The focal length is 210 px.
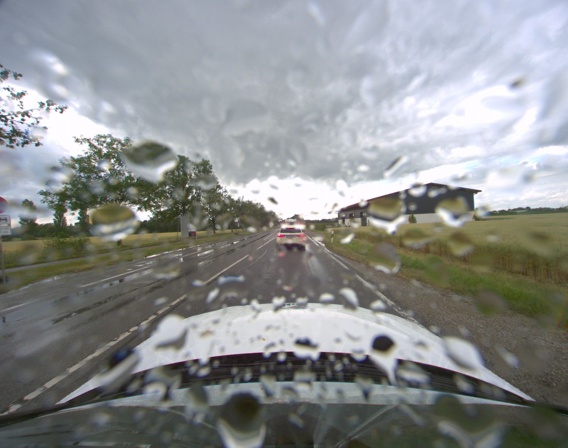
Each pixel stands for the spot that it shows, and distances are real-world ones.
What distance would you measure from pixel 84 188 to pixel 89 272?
13.2m

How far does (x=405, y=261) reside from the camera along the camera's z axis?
7.40m

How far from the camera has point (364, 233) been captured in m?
20.7

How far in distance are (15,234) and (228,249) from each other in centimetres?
880

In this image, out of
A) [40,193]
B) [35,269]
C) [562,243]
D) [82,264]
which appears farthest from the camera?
[40,193]

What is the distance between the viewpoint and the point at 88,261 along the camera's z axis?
1223 cm

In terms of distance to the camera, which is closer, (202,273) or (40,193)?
(202,273)

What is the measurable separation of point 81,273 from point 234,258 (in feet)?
19.8

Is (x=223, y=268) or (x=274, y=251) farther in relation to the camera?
(x=274, y=251)

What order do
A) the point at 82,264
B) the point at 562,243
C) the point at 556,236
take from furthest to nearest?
the point at 82,264
the point at 556,236
the point at 562,243

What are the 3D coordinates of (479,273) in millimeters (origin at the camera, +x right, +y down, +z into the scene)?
(5665, 1478, 6294)

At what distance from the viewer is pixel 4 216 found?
23.3ft

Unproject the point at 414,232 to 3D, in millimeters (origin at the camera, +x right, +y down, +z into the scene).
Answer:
(8566, 646, 14367)

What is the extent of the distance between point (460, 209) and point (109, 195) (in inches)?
2694

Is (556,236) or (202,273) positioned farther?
(556,236)

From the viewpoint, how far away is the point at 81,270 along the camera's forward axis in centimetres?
944

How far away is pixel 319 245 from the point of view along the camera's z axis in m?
14.4

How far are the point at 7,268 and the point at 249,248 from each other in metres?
13.1

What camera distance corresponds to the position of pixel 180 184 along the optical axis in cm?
3137

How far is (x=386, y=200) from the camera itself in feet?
176

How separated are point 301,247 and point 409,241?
676 cm

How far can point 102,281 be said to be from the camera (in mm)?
6688

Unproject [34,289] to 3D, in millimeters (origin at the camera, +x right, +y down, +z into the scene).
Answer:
(-7711, 2001, 6451)
